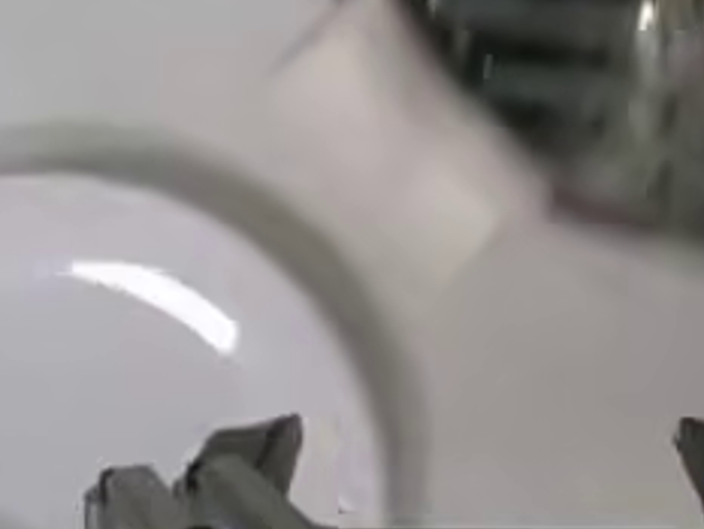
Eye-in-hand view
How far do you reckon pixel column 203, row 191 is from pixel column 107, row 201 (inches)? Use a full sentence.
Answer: The straight-line distance between pixel column 203, row 191 and pixel column 107, row 201 is 1.8 in.
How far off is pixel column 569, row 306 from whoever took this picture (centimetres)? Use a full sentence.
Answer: Pixel column 569, row 306 appears at a camera distance of 50.6 cm.
